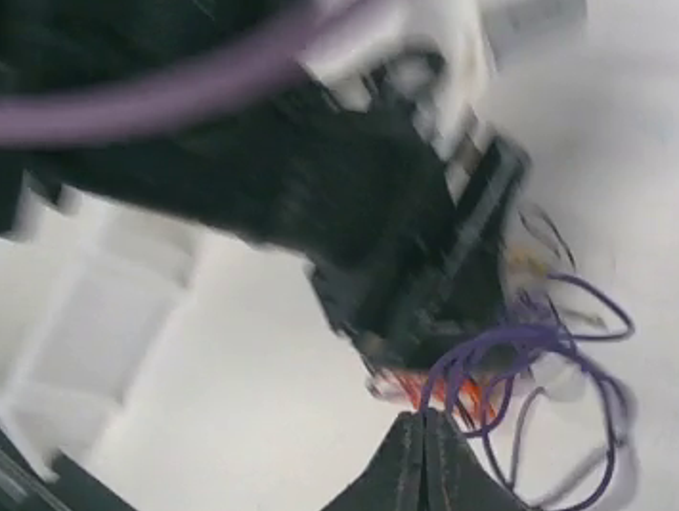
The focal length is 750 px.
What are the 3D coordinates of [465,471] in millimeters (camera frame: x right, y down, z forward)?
(18, 31, 103)

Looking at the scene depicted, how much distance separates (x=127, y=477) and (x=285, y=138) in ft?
1.063

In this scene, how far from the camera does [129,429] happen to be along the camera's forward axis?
1.658ft

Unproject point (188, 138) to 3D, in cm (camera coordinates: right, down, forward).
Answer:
(-4.4, -3.4, 23.3)

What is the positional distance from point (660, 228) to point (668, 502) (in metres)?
0.129

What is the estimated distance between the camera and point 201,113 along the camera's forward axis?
9.04 inches

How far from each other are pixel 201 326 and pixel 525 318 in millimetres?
226

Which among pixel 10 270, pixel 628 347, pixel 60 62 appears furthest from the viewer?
pixel 10 270

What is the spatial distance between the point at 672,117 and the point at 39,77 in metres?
0.291

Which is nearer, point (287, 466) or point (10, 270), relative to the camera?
point (287, 466)

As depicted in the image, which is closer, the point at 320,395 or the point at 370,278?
the point at 370,278

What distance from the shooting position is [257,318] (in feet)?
1.547

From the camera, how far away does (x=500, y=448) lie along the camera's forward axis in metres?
0.351

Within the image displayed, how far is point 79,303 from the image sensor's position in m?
0.470

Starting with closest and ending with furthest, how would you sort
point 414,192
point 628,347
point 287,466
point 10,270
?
1. point 414,192
2. point 628,347
3. point 287,466
4. point 10,270

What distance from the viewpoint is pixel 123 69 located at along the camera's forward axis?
0.206 meters

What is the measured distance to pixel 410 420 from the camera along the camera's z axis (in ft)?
0.441

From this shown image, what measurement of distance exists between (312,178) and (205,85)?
0.056 metres

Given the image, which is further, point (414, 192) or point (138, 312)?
point (138, 312)

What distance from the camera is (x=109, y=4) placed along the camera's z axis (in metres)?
0.197

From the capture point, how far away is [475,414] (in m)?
0.354

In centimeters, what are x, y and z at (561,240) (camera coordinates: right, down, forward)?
(11.3, -0.8, 37.2)

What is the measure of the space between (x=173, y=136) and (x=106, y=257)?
0.842 feet
